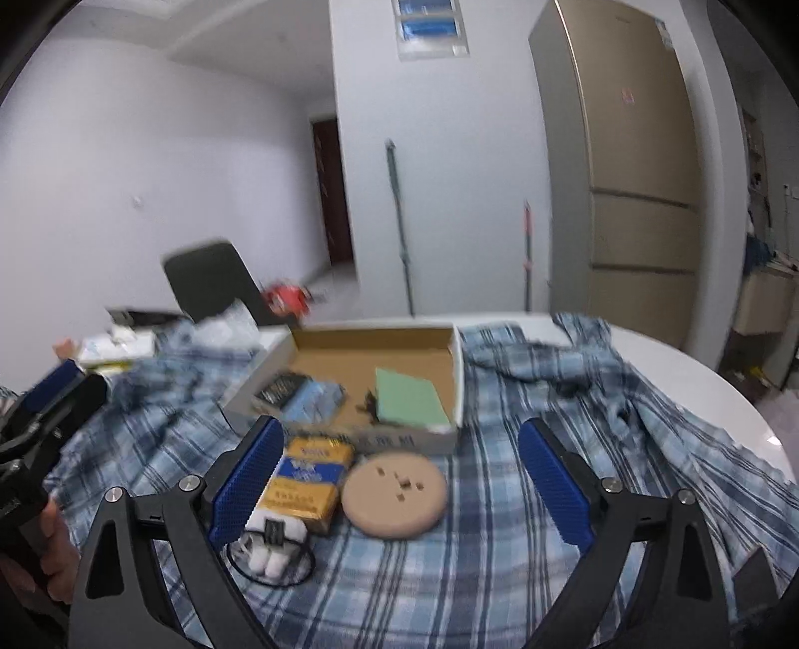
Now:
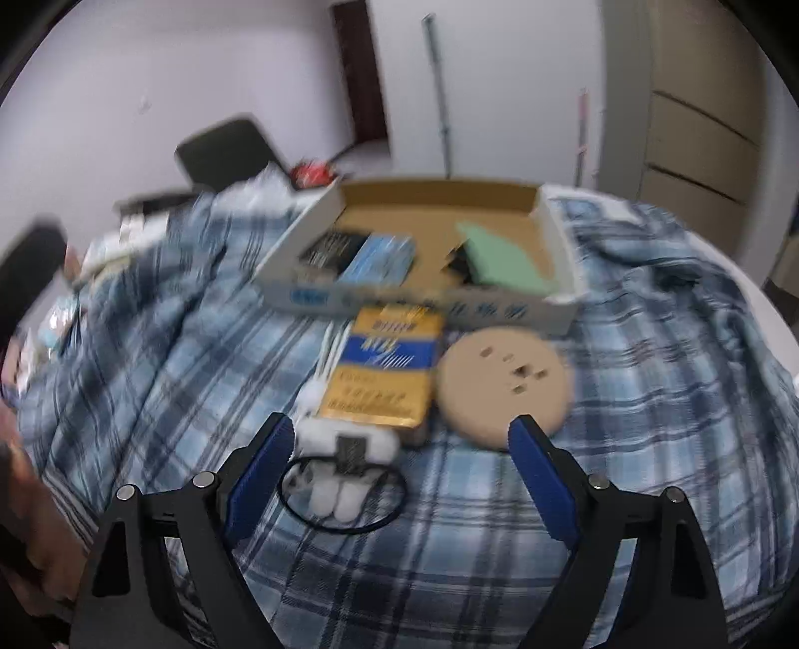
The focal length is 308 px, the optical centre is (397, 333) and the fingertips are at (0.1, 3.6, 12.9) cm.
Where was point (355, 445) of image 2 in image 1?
[277, 526]
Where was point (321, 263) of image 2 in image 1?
[272, 400]
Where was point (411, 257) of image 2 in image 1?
[336, 399]
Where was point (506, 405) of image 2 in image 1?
[390, 509]
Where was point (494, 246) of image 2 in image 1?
[402, 387]
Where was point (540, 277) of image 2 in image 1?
[441, 408]
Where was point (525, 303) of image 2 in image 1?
[412, 435]
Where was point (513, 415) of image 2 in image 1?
[395, 515]
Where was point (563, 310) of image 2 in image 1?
[445, 437]
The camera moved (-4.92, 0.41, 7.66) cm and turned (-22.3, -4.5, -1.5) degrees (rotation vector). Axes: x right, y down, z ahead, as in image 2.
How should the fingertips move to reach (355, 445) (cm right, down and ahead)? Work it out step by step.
Same point in image 1: (277, 526)
Lens distortion: too large to triangulate
Depth: about 12.6 cm
Right of the camera: about -1.8 cm
Down from the camera: about 4.8 cm
Offset = (right, down, depth) - fingertips = (-1.8, 4.8, 12.6) - (0.1, 3.6, 12.9) = (-1.9, 1.2, -0.3) cm
Would closing now pinch that exact spot? maybe
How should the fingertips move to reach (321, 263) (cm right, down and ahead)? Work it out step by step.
Same point in image 1: (272, 400)
Lens distortion: too large to triangulate
Depth: about 24.9 cm
Right of the camera: about -6.5 cm
Down from the camera: about -5.9 cm
Offset = (right, down, depth) - fingertips = (-6.5, -5.9, 24.9) - (0.1, 3.6, 12.9) = (-6.6, -9.5, 12.0) cm
Would closing now pinch that exact spot? no
